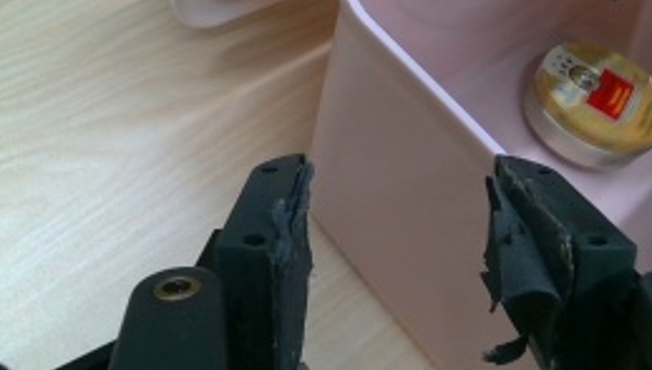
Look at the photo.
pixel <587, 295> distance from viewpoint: 7.4 centimeters.
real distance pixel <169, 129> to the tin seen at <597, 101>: 21.0 centimeters.
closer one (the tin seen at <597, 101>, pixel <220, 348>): Pixel <220, 348>.
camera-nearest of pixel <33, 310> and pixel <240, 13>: Pixel <33, 310>.
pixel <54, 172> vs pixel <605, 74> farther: Pixel <605, 74>.
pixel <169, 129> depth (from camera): 25.5 centimeters.
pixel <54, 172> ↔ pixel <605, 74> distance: 27.0 centimeters.
